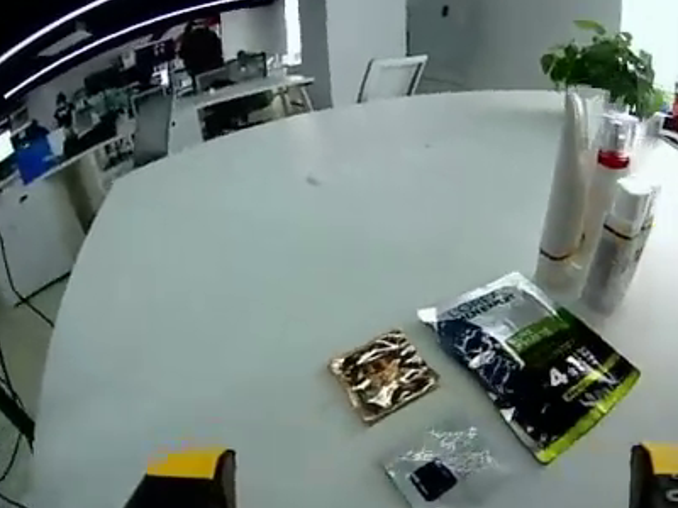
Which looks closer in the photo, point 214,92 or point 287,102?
point 214,92

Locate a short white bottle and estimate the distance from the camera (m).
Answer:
(619,244), 0.218 m

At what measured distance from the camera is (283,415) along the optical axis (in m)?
0.233

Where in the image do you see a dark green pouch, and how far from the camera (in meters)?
(534,363), 0.225 meters

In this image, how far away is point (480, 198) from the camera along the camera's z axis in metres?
0.458

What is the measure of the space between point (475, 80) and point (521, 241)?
3123mm

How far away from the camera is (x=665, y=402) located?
0.541 feet

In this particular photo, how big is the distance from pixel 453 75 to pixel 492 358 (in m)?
3.479

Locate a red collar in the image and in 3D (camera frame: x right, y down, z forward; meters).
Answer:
[611,156], at (0.230, -0.094, 0.237)

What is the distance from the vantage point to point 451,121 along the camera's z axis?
33.12 inches

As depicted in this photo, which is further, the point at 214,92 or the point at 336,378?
the point at 214,92

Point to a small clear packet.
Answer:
[438,480]

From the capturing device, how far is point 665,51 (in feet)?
4.139

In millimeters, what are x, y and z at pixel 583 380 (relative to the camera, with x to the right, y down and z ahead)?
(174, 91, 202)

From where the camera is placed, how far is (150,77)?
3494mm

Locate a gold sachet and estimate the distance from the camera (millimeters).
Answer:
[385,373], 249 millimeters

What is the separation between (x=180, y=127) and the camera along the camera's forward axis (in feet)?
6.555

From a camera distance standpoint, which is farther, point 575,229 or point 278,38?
point 278,38

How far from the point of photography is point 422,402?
224 mm

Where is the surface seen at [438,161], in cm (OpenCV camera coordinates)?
(16.6, -16.3, 59.0)

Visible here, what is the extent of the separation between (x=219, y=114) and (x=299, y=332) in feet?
11.379

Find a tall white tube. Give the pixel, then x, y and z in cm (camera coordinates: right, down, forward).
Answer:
(566, 182), at (17.8, -6.3, 23.9)

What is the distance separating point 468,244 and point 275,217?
0.851ft
